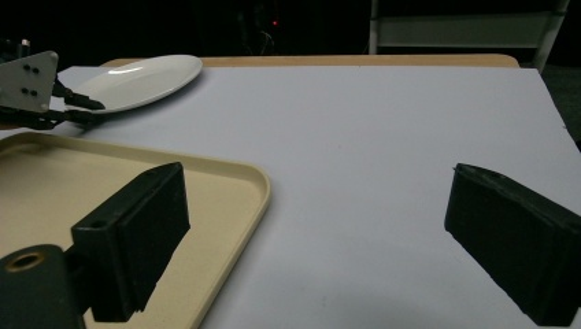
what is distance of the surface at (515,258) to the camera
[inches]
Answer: 2.8 in
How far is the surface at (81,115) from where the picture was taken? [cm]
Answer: 36.8 cm
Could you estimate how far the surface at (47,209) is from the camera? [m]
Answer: 0.258 m
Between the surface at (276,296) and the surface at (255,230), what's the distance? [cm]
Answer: 5.1 cm
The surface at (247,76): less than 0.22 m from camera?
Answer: no
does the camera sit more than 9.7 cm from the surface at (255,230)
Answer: yes
